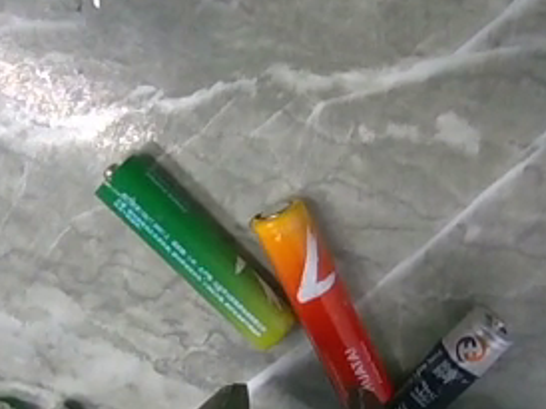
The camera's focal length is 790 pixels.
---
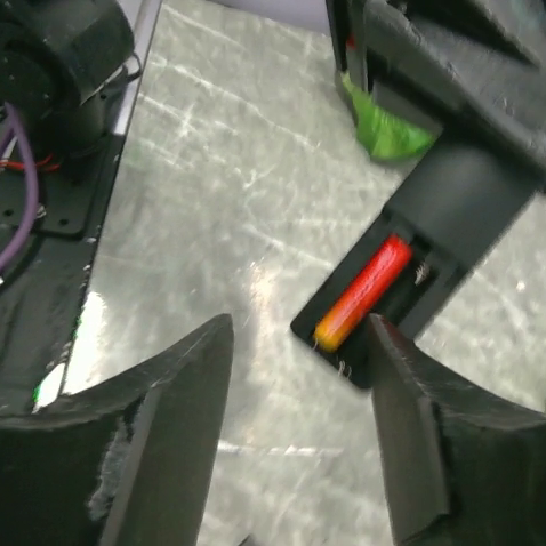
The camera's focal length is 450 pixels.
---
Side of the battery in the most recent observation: right.
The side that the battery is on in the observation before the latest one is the left.
